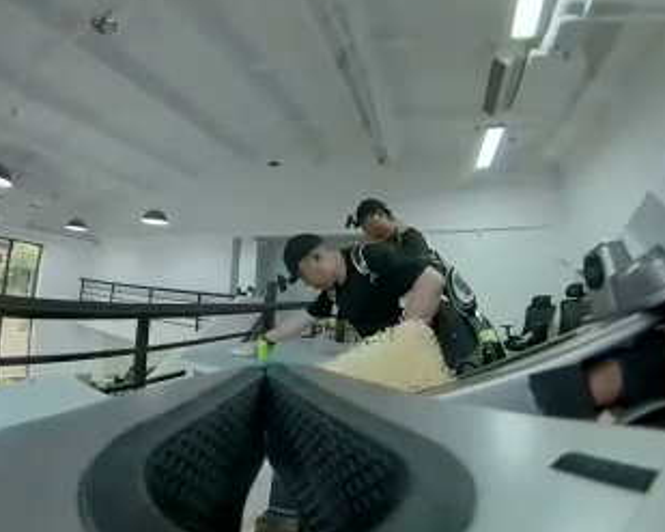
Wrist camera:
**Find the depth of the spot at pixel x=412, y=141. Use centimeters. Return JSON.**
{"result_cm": 499.8}

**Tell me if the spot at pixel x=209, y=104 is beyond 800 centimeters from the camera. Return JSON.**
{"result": false}

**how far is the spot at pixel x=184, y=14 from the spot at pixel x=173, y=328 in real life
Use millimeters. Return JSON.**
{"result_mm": 4969}

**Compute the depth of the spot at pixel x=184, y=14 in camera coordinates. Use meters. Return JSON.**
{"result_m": 2.161}

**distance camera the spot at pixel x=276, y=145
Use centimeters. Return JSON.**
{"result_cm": 527.0}

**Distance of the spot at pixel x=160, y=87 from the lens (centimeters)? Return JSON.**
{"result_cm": 332.4}

